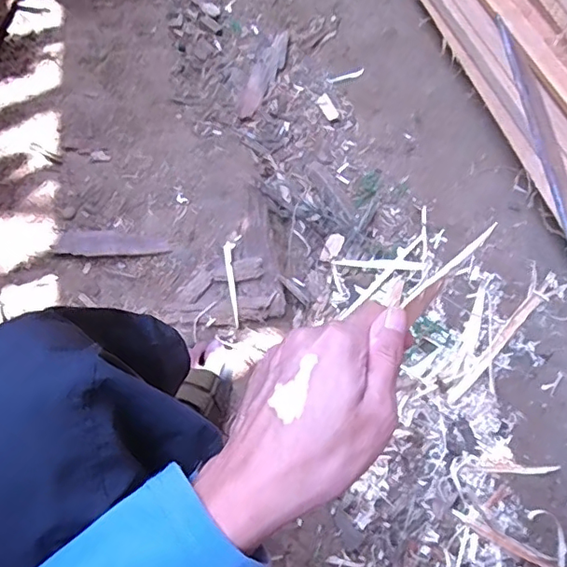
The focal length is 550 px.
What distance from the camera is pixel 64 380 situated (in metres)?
0.29

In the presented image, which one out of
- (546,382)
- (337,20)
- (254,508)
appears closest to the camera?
(254,508)

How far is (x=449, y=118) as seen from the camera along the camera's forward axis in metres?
1.01

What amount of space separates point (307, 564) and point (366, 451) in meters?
0.50

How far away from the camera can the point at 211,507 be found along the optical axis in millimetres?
272

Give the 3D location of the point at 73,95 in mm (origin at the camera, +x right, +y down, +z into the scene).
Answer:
(-417, -373, 1100)

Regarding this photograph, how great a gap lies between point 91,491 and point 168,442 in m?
0.06

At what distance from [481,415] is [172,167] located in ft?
2.23

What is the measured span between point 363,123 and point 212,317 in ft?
1.80

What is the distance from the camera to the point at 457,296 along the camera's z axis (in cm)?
89.9

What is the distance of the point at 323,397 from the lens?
11.12 inches

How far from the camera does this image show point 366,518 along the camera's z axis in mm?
774

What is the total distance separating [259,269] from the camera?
2.860ft

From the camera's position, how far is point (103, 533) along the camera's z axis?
28.5 cm

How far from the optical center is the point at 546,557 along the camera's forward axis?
2.350 ft

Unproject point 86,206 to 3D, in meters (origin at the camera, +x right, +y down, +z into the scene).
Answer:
(-0.342, -0.133, 0.962)

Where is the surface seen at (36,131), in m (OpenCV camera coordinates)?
(-0.464, -0.285, 1.043)

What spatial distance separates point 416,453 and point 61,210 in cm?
70.2

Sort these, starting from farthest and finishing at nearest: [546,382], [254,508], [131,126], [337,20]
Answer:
[337,20], [131,126], [546,382], [254,508]

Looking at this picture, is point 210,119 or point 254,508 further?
point 210,119

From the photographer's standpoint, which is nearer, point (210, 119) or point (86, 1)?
point (210, 119)

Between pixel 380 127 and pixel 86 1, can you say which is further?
pixel 86 1

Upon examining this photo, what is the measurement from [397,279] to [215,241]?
0.31 meters
